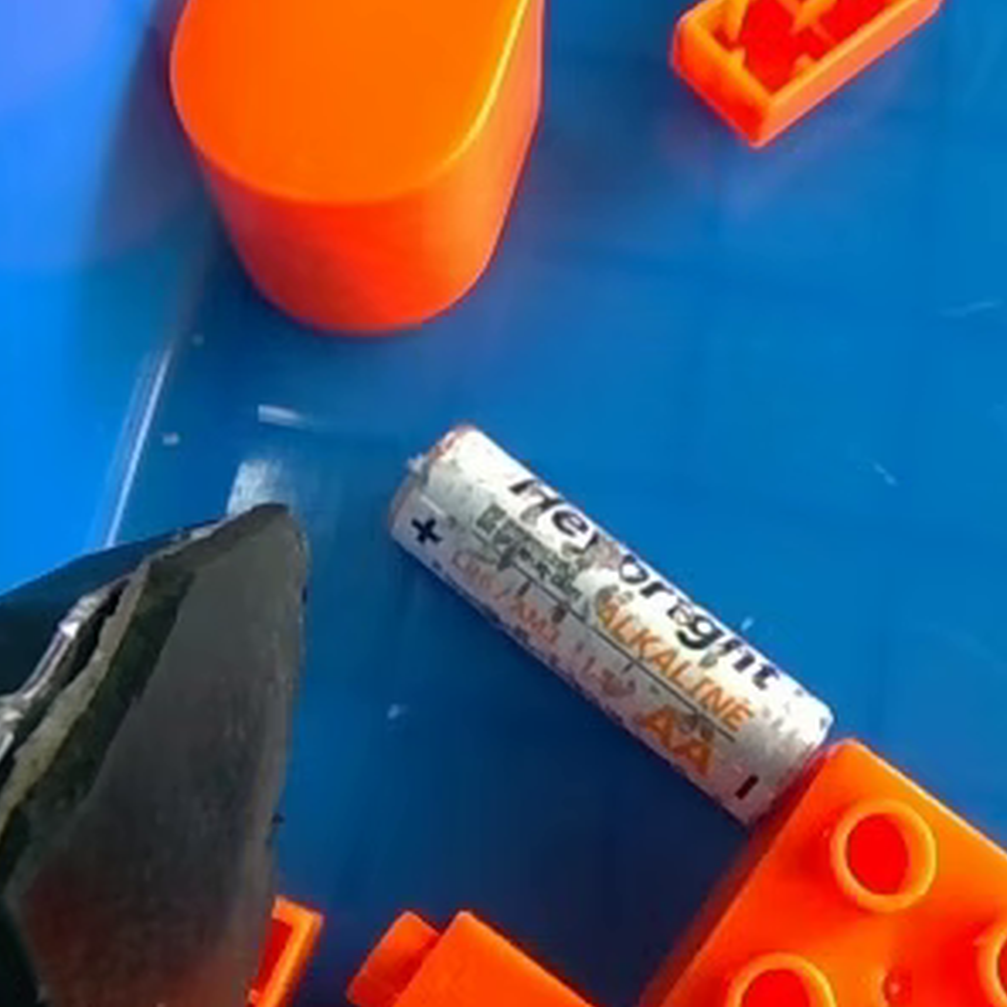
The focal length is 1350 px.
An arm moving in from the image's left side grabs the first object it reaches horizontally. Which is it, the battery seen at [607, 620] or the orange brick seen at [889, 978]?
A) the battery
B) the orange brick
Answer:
A) the battery
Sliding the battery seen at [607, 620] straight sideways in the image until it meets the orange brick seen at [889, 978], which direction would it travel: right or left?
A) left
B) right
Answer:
B) right
